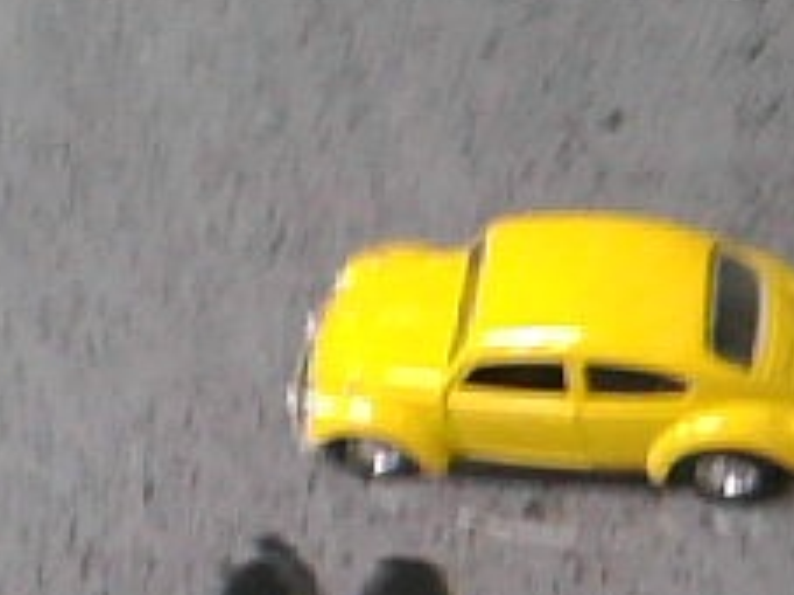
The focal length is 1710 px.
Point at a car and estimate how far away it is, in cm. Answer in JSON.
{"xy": [575, 341], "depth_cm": 31.4}
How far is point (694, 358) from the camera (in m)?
0.31
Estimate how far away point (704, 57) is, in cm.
40.9
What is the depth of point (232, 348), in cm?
38.3
